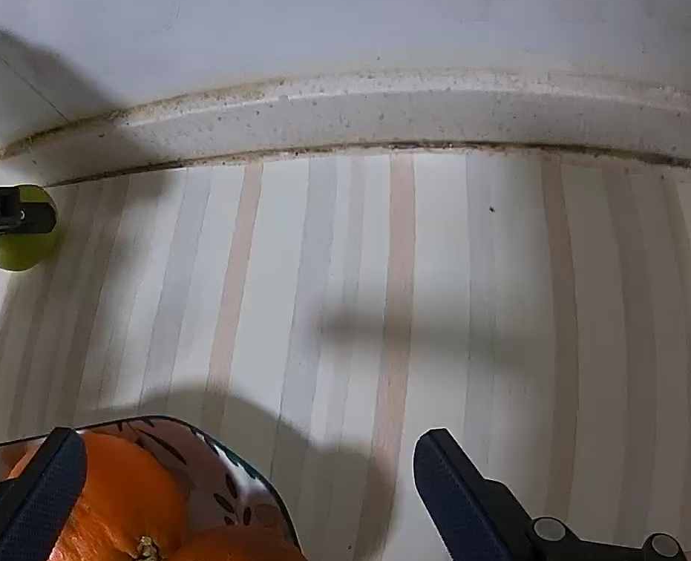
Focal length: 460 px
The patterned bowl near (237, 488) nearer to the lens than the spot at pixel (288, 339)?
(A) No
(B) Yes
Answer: B
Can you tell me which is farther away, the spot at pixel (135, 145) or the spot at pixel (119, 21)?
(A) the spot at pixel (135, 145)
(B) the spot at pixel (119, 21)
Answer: A
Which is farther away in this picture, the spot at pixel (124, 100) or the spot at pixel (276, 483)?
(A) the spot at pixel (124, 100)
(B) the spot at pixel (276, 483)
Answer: A
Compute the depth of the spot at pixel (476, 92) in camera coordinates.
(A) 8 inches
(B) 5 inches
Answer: A
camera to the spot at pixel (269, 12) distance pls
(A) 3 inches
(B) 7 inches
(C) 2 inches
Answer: B
